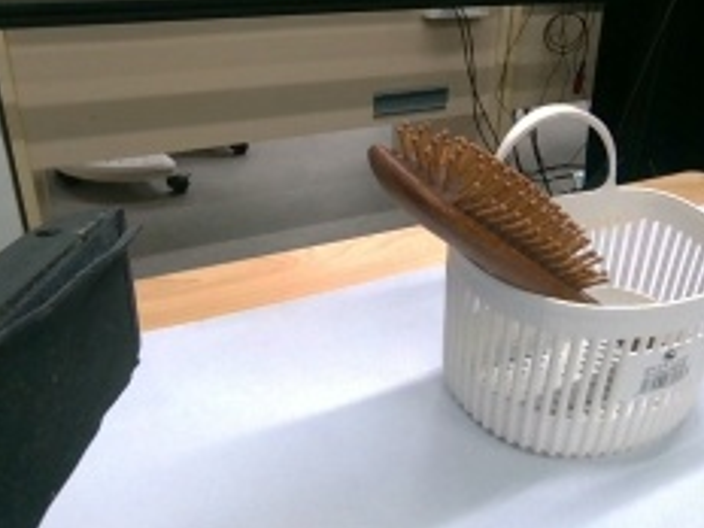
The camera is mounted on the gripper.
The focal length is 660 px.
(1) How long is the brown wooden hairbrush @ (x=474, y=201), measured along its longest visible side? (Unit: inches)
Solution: I make the brown wooden hairbrush @ (x=474, y=201) about 4 inches.
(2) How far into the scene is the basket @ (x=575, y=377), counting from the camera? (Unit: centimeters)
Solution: Estimated at 31 centimeters.
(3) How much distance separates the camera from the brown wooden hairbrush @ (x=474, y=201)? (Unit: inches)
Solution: Estimated at 11 inches.
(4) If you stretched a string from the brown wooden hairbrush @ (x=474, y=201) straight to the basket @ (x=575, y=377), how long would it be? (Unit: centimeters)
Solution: They're about 11 centimeters apart.
